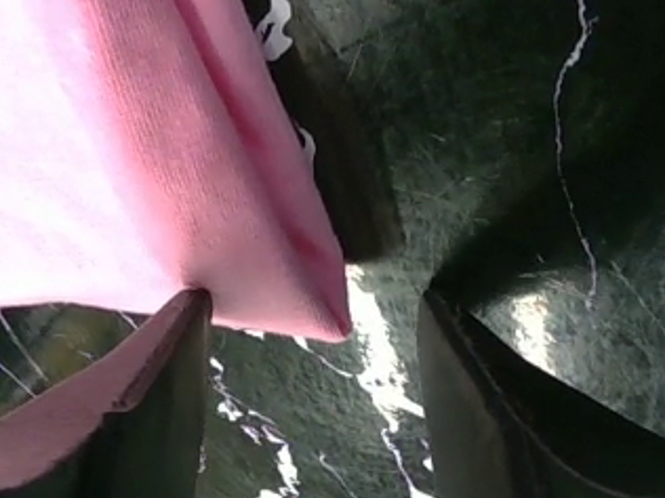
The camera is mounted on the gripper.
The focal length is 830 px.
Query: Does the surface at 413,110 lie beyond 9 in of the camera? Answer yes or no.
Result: no
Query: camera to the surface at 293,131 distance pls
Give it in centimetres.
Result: 13.4 cm
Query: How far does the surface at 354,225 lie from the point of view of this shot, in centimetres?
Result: 14.6 cm
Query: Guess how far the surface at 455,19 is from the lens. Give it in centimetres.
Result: 10.9 cm
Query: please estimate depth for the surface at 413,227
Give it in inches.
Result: 5.5 in
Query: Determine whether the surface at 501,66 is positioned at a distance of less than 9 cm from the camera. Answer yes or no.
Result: no
